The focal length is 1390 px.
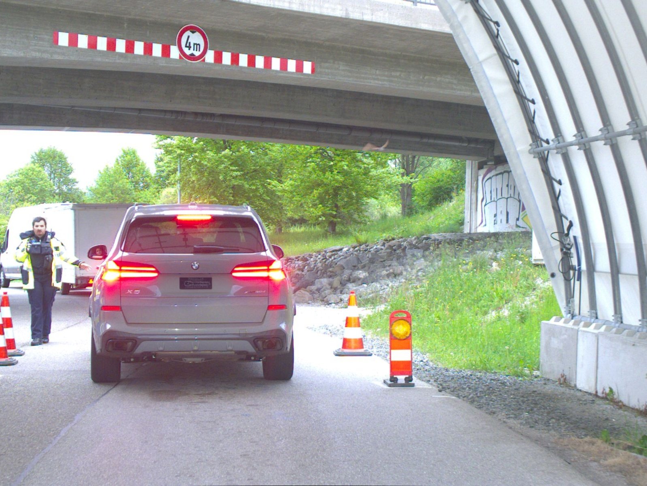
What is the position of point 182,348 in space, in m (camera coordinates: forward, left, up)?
(12.55, 1.28, -0.94)

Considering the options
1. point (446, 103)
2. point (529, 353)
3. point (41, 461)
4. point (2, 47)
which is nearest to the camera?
point (41, 461)

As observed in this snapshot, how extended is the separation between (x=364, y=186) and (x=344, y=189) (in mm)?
1019

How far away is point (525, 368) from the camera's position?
1586 centimetres

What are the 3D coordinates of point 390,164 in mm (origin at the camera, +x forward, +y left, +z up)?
(53103, -2572, 2991)

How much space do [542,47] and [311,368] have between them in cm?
424

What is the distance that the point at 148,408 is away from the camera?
11581mm

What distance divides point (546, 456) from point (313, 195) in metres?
43.8

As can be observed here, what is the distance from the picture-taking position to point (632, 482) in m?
8.62

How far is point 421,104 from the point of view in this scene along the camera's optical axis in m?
37.4

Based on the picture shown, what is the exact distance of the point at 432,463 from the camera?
8.97 metres

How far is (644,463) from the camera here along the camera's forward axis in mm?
9156

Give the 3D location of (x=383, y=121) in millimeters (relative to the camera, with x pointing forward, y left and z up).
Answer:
(36778, -1603, 3207)

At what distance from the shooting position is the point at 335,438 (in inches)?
394

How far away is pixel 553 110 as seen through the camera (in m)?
14.3

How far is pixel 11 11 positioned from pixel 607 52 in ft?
51.6

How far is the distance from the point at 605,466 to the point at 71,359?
8266 millimetres

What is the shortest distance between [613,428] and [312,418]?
238cm

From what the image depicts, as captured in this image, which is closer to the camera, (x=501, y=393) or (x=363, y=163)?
(x=501, y=393)

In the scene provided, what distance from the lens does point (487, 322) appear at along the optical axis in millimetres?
19612

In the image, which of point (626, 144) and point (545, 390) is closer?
point (626, 144)

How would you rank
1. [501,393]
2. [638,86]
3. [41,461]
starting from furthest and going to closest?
1. [501,393]
2. [638,86]
3. [41,461]
